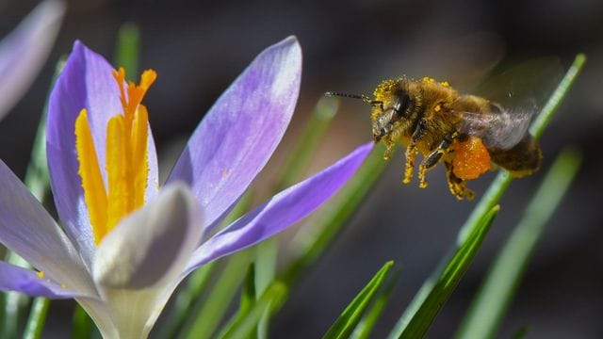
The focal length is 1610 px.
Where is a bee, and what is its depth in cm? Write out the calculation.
Location: (450, 132)
Opposite edges: (328, 92), (541, 160)
Size in pixels = sqrt((541 - 328)^2 + (160 - 92)^2) = 224 px
True size: about 1.6 cm
Depth = focal length * true size / size in pixels = 1610 * 1.6 / 224 = 11.5 cm
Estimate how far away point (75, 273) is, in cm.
10.0
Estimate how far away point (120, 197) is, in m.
0.102
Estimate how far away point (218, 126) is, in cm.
11.0
